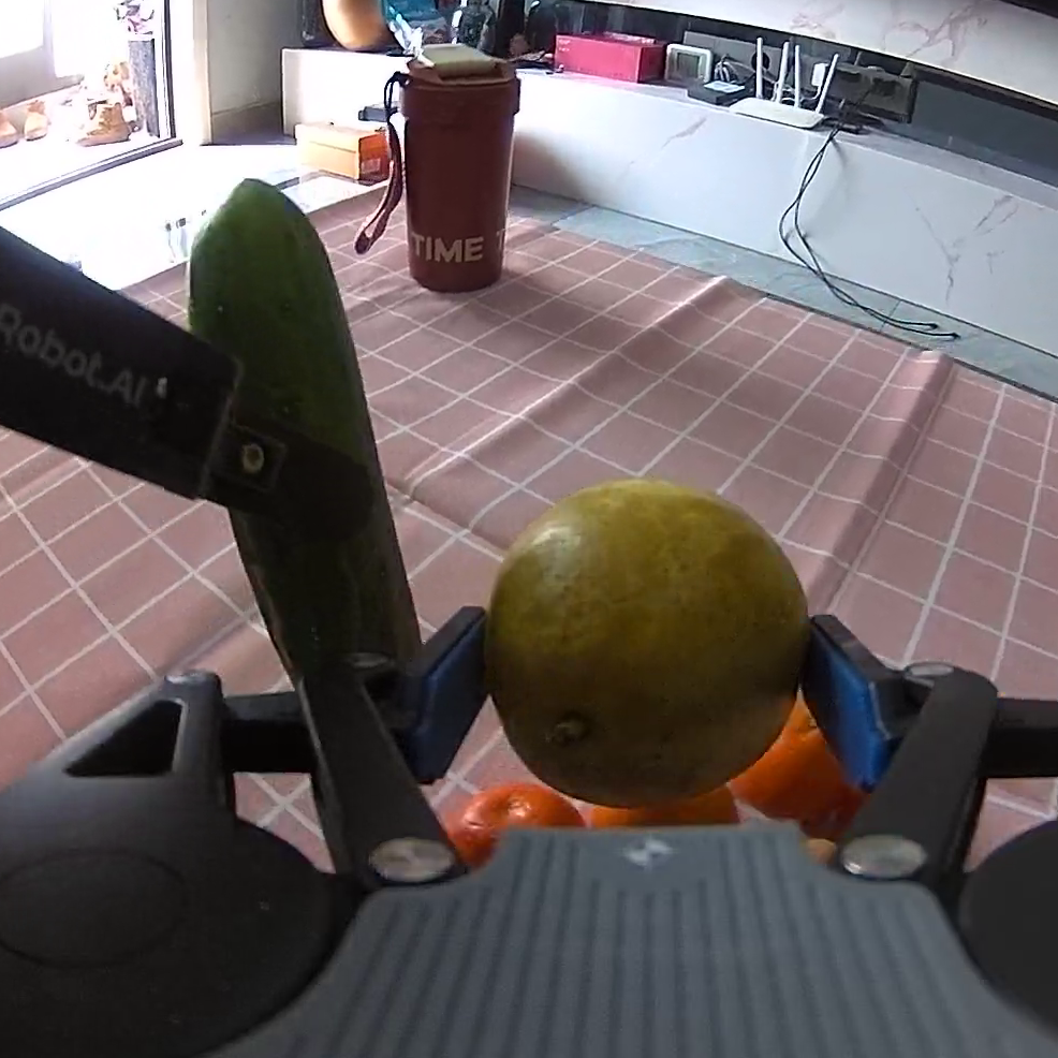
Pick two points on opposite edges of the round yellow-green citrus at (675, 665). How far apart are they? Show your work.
Actual span ~ 5.2 cm
Endpoints: (499, 569), (785, 726)
Span in pixels = sqrt((785 - 499)**2 + (726 - 569)**2) = 326 px
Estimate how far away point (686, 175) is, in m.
1.824
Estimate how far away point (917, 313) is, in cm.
166.7
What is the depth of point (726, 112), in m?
1.710
